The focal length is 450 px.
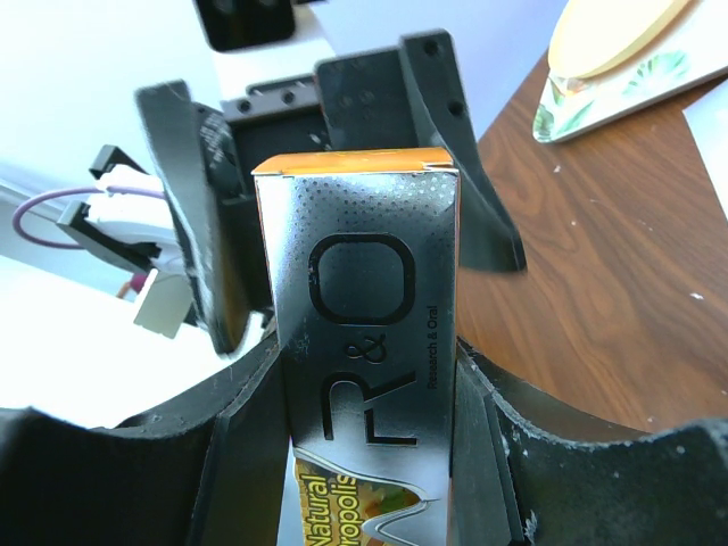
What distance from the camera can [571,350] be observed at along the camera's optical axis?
14.59 inches

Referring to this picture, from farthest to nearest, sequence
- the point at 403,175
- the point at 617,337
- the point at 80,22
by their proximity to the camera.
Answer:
the point at 80,22
the point at 617,337
the point at 403,175

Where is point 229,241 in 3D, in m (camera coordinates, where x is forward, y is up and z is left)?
(0.168, 0.014, 0.054)

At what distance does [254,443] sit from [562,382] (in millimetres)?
336

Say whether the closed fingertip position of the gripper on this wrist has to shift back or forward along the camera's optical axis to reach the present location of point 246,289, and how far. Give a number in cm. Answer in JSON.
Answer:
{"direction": "forward", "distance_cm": 3.1}

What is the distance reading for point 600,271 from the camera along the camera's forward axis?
0.377 meters

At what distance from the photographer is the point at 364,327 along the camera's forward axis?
0.370ft

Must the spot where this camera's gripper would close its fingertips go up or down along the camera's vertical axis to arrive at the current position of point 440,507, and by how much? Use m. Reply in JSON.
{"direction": "down", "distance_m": 0.050}

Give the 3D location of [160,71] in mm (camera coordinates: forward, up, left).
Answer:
(623, 294, 299)

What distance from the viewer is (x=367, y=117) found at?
0.192 m

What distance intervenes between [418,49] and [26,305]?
2.712 meters

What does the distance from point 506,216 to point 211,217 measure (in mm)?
96

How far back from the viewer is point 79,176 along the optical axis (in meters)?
0.716

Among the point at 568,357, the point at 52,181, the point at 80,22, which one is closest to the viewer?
the point at 568,357

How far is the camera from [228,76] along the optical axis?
20.4cm

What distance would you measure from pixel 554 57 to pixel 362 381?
21.62 inches

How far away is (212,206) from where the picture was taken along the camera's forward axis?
15.4cm

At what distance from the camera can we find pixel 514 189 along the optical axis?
1.785 feet

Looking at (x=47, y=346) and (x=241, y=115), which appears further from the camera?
(x=47, y=346)

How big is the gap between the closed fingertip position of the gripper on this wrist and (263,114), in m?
0.111

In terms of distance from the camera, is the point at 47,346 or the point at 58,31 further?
the point at 47,346

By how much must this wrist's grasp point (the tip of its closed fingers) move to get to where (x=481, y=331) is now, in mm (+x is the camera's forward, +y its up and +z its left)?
(339, -38, -120)

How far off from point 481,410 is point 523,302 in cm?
38.7

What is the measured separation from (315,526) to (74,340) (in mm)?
2499

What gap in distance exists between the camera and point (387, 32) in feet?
2.046

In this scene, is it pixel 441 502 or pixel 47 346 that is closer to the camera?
pixel 441 502

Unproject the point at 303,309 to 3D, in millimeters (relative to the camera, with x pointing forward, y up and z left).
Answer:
(113, -8, 18)
